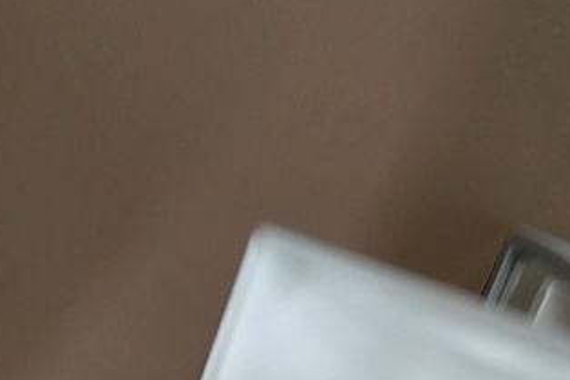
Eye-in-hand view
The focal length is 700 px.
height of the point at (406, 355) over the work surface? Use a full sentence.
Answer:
Relative to the work surface, the height of the point at (406, 355) is 21 cm.
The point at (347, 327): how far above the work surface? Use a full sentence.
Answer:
Relative to the work surface, the height of the point at (347, 327) is 22 cm.
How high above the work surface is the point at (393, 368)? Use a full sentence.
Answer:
The point at (393, 368) is 21 cm above the work surface.
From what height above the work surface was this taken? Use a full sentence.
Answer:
The camera is 43 cm above the work surface.
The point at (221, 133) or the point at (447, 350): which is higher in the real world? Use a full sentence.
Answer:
Of the point at (221, 133) and the point at (447, 350), the point at (447, 350) is higher.
